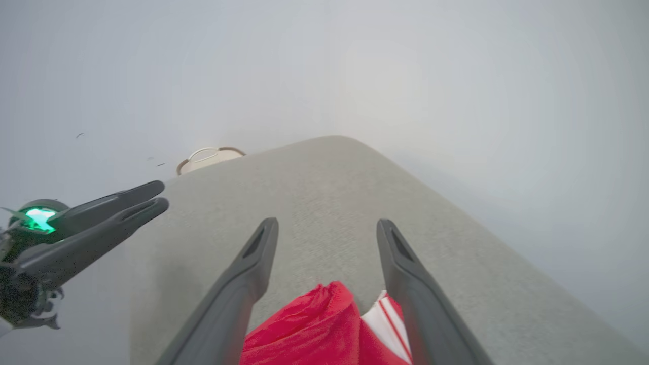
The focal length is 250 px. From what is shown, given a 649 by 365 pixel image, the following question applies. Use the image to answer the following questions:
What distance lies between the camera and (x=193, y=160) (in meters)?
0.985

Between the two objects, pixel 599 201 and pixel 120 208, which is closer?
pixel 120 208

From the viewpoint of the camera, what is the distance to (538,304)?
29.1 centimetres

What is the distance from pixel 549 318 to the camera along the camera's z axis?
0.277 m

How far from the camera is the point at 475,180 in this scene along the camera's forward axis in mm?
540

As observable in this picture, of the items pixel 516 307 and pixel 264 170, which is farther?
pixel 264 170

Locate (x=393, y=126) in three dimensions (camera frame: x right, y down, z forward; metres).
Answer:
(0.195, -0.154, 0.703)

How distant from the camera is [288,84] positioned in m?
1.014

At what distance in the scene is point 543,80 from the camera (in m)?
0.382

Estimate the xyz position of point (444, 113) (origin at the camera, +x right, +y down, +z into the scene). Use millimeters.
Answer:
(269, -151, 553)

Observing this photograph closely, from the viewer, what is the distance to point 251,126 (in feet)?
3.386

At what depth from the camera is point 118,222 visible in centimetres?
14.8

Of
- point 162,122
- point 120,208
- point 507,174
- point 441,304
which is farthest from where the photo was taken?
point 162,122

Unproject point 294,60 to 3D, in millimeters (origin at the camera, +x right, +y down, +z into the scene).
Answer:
(-113, -473, 966)

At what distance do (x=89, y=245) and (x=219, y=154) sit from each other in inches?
37.60

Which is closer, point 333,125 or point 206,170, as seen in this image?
point 206,170

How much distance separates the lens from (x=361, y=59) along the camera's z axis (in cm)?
72.8

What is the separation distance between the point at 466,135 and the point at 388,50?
294mm

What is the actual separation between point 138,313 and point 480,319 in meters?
0.399

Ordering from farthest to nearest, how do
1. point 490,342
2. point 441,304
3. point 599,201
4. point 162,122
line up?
point 162,122 > point 599,201 > point 490,342 > point 441,304

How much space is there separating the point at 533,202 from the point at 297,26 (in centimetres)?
88.2

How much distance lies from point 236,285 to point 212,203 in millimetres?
385

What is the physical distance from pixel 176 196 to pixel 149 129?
543 millimetres
